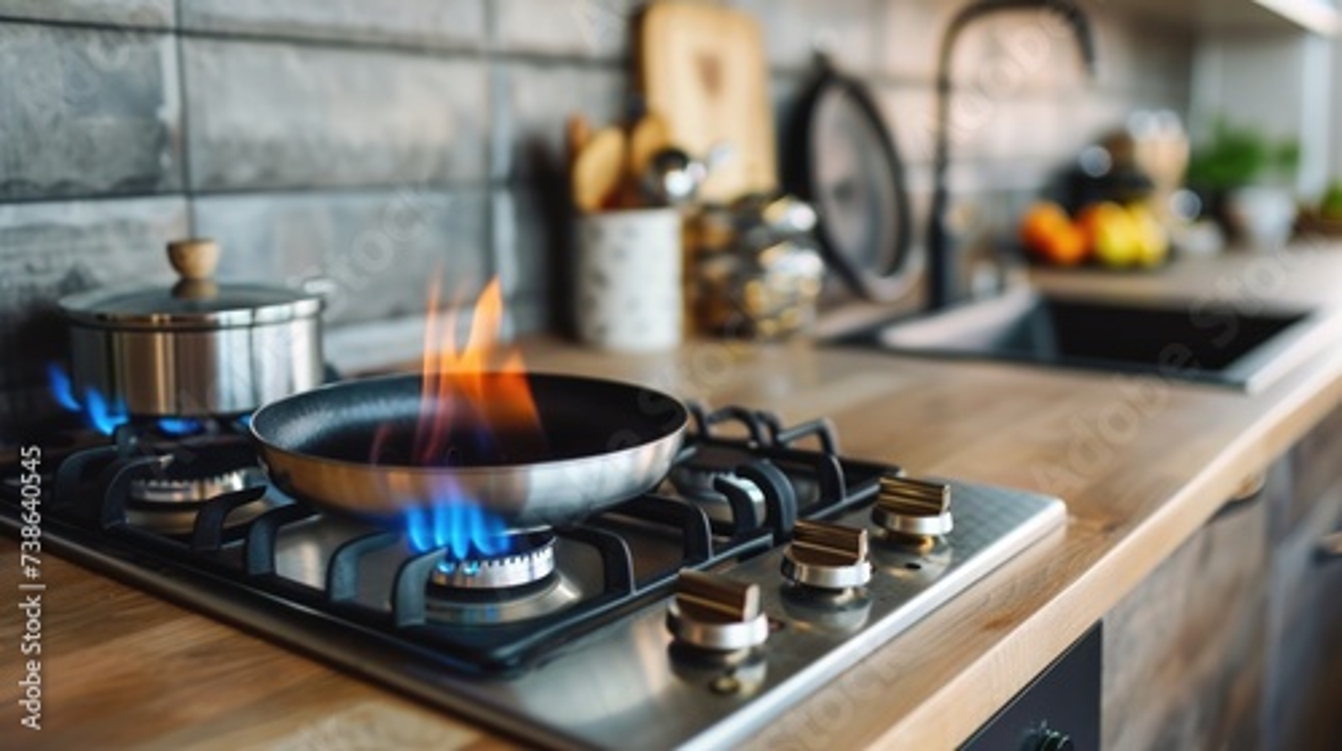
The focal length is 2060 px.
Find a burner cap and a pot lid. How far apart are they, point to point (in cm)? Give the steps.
Burner cap: pixel (500, 567), depth ≈ 119.2 cm
Pot lid: pixel (191, 299), depth ≈ 145.5 cm
Gap across the image ≈ 29.1 cm
Depth gap = 145.5 − 119.2 = 26.3 cm
Distance = √(gap across the image² + depth gap²) = √(29.1² + 26.3²) = 39.2 cm
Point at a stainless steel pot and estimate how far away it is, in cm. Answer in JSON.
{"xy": [194, 341], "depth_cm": 141.2}
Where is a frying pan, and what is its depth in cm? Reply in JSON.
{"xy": [484, 465], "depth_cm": 132.0}
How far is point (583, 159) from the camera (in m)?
1.976
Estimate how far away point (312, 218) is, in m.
1.778
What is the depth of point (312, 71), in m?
1.755
